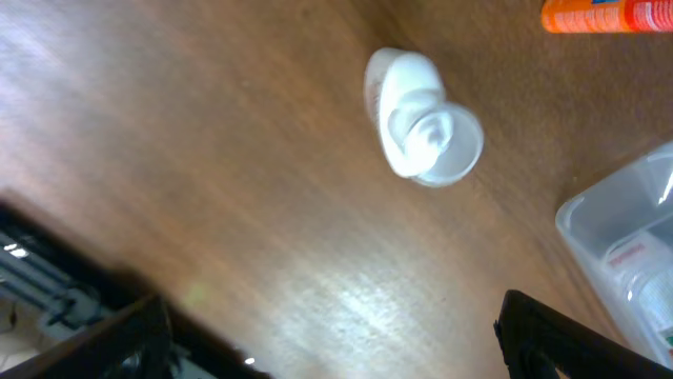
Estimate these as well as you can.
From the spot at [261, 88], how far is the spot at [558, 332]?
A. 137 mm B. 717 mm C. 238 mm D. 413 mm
C. 238 mm
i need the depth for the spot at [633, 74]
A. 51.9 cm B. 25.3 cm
B. 25.3 cm
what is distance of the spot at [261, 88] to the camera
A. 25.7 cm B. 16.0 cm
A. 25.7 cm
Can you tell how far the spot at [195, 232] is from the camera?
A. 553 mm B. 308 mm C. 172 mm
B. 308 mm
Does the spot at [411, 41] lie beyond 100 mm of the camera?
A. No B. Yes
B. Yes
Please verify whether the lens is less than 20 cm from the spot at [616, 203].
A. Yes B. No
B. No
